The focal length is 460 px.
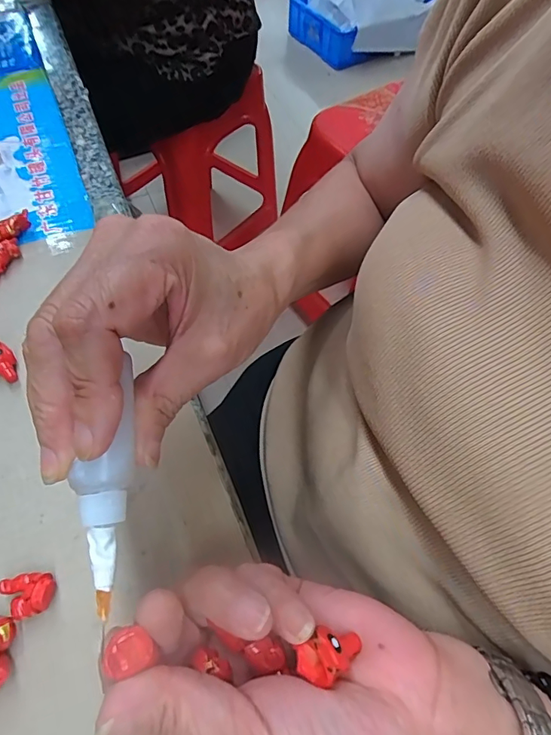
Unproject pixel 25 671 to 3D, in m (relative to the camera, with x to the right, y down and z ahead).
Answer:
(-0.112, 0.135, 0.201)

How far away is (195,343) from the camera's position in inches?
6.87

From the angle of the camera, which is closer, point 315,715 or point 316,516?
point 315,715

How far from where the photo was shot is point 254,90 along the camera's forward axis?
3.174ft

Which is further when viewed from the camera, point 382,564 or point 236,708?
point 382,564

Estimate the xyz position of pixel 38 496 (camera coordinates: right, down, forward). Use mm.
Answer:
(-126, 68, 238)

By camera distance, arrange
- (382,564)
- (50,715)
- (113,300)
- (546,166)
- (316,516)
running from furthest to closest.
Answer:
(316,516)
(382,564)
(50,715)
(546,166)
(113,300)

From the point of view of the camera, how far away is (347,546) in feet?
0.893

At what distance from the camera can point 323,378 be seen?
316 millimetres

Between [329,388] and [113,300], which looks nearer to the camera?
[113,300]

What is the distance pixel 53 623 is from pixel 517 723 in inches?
7.56

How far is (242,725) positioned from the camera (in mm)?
148

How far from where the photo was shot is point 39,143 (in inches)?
15.42

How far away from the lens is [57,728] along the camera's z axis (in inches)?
7.61

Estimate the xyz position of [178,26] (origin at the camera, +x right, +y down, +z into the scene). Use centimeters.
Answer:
(-15.5, -53.9, 70.5)

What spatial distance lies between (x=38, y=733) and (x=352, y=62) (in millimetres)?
2252

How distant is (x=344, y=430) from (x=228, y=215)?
105.4 centimetres

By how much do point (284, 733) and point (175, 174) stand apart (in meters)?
0.979

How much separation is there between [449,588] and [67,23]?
2.710 feet

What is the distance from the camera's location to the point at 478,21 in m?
0.198

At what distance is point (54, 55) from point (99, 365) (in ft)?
1.721

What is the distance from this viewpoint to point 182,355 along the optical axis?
0.174m

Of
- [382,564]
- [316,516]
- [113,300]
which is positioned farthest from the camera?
[316,516]
